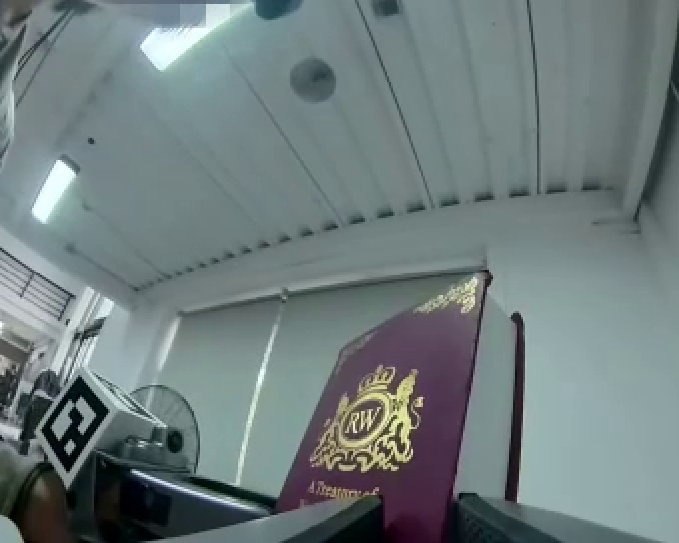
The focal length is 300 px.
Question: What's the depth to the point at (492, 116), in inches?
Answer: Approx. 57.9 in

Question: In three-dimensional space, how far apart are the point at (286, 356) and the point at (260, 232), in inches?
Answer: Approx. 43.2 in

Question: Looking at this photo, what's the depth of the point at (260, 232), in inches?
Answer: Approx. 107.8 in

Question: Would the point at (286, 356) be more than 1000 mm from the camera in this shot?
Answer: Yes

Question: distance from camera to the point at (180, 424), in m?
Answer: Approx. 1.568 m

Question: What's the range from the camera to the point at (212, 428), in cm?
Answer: Approx. 230.9 cm

